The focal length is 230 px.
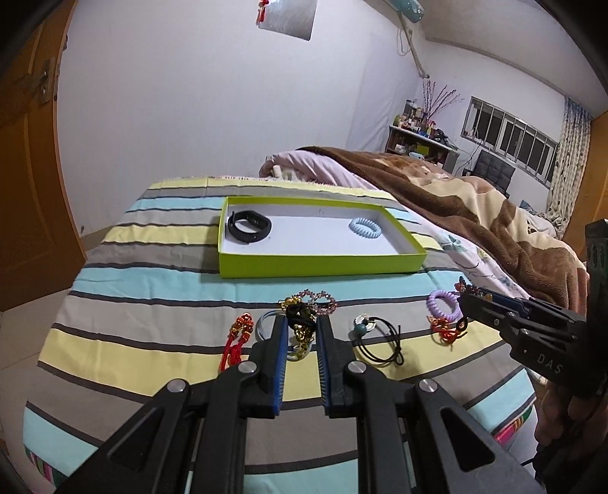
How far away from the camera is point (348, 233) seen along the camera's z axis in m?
0.37

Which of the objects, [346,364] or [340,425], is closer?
[346,364]

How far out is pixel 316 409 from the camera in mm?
154

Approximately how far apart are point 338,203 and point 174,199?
0.990 feet

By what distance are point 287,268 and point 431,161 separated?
249.4cm

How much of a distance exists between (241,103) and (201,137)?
311 millimetres

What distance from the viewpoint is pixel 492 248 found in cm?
56.7

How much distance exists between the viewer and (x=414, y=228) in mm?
429

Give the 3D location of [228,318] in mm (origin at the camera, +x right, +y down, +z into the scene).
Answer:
(-68, 54, 210)

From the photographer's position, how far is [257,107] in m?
1.17

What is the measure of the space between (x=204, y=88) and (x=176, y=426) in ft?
4.48

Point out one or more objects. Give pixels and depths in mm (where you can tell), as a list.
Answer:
- teal bead (360, 329): 213 mm
- red knotted cord charm (237, 338)
- striped bedspread (151, 289): 215 mm
- shallow lime-green box (319, 262): 260 mm
- black fitness band (248, 226)
- small red-orange ornament (444, 330): 230 mm

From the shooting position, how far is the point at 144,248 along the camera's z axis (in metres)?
0.26

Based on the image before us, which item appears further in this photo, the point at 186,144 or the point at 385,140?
the point at 385,140

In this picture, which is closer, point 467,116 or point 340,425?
point 340,425

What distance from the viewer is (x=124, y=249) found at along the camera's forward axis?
251 millimetres

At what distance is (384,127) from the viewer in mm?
2018

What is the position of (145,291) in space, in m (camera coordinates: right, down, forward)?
(-0.167, 0.033, 0.211)
